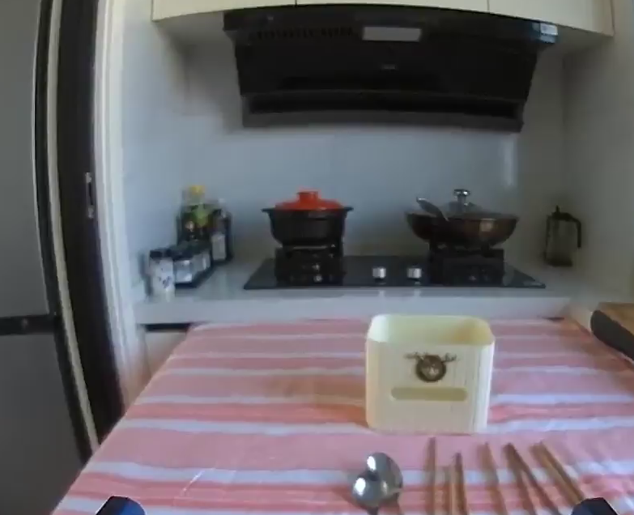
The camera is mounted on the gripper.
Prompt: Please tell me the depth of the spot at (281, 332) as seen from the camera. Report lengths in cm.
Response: ~102.8 cm

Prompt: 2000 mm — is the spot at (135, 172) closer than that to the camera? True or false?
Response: True

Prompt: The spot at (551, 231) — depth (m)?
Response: ~1.506 m

